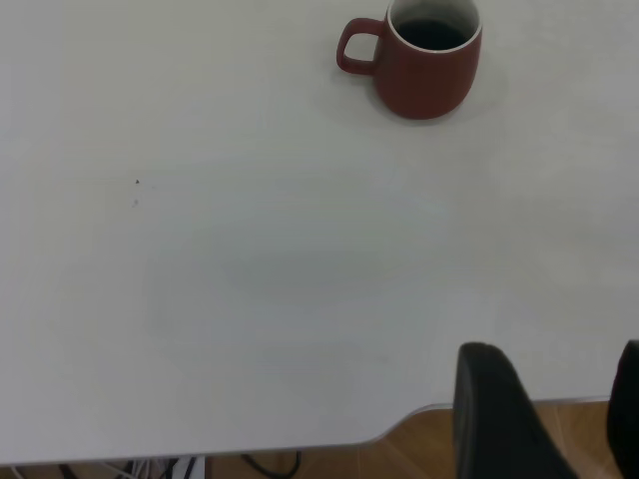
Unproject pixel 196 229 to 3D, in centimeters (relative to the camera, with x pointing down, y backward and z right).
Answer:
(-1.5, -52.7, -11.2)

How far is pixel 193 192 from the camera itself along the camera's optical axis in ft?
1.781

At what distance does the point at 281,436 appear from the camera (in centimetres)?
45.5

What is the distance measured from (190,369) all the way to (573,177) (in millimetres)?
369

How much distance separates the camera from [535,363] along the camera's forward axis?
0.477m

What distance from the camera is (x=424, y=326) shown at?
49.0cm

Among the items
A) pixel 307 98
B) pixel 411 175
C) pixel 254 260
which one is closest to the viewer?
pixel 254 260

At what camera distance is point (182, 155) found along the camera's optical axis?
559 mm

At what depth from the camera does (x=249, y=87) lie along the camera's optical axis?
0.592m

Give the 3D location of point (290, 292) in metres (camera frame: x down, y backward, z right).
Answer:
(0.038, -0.502, -0.030)

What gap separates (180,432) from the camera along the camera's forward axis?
0.456m

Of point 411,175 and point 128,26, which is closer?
point 411,175

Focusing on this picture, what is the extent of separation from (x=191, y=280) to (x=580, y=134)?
37.5 cm

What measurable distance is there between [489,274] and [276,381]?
0.642ft

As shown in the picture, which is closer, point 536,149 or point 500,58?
point 536,149

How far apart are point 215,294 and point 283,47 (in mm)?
268

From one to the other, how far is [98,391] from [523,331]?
33.3cm

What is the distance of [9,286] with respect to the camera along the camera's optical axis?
1.658ft

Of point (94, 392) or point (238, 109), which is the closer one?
point (94, 392)

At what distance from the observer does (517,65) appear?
603mm

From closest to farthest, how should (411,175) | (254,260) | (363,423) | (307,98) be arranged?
(363,423)
(254,260)
(411,175)
(307,98)

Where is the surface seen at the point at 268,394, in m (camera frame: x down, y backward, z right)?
(0.113, -0.468, -0.044)

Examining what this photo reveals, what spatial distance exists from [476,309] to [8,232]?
39.9 centimetres
